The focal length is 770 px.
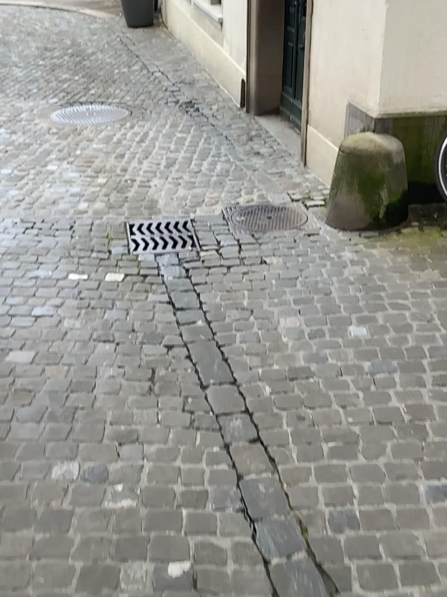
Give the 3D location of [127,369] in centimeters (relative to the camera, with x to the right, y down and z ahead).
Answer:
(-37, 27, 299)

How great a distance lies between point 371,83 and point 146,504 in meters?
2.94

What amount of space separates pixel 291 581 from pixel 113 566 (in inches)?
18.0

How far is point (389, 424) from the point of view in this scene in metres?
2.61

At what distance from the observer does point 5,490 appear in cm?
232

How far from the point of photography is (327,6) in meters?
4.74

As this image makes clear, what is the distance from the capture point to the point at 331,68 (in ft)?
15.8

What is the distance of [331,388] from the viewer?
284 centimetres

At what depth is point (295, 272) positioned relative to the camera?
3.82 m

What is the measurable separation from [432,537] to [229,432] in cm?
77

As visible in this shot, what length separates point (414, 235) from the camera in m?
4.16

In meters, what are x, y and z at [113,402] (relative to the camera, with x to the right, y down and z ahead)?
(-0.39, 0.37, 2.77)

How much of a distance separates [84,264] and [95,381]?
3.90ft

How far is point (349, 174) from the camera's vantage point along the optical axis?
4249 millimetres

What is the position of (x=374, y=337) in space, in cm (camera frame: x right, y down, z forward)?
(62, 16, 316)

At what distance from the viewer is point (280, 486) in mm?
2361
